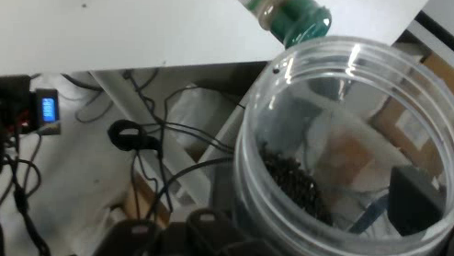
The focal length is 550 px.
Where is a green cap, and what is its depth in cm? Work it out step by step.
Location: (300, 20)
Edges: (270, 28), (327, 9)
Size in pixels = √((327 - 270)² + (28 - 9)²) = 60 px
Real size ≈ 3.7 cm
Depth = focal length · real size / size in pixels = 550 · 3.7 / 60 = 33.9 cm
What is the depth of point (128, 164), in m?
1.650
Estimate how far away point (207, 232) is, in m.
0.136
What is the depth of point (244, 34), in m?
0.502
